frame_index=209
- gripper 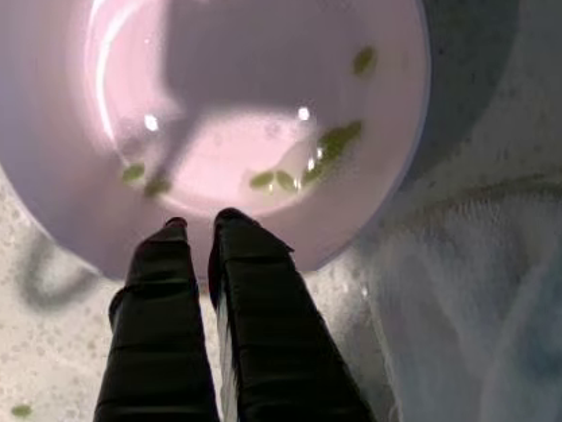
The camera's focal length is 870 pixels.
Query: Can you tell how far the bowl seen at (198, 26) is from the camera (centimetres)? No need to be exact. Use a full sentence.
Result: The scene depth at the bowl seen at (198, 26) is 27cm.
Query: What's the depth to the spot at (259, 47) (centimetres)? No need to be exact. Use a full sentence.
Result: The camera is separated from the spot at (259, 47) by 27cm.
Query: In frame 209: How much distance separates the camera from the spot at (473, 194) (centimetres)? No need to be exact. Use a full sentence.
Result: Along the camera's viewing axis, the spot at (473, 194) is 27cm out.
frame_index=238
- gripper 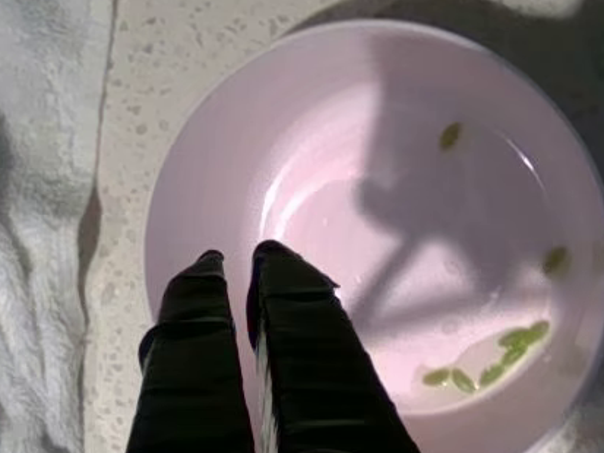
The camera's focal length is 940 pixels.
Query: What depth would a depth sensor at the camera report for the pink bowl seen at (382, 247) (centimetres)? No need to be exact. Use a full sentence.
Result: The distance between the lens and the pink bowl seen at (382, 247) is 28cm.
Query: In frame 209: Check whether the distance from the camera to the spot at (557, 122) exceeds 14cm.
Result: yes
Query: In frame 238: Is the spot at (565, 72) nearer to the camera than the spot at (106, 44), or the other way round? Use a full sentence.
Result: Of the spot at (565, 72) and the spot at (106, 44), the one nearer the lens is the spot at (565, 72).
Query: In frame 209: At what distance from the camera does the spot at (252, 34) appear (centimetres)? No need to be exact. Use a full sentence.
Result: The scene depth at the spot at (252, 34) is 26cm.
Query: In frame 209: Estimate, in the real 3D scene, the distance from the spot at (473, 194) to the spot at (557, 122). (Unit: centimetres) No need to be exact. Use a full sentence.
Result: The estimated distance from the spot at (557, 122) to the spot at (473, 194) is 3cm.
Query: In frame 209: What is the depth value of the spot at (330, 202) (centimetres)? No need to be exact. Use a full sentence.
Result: The distance from the camera to the spot at (330, 202) is 26cm.
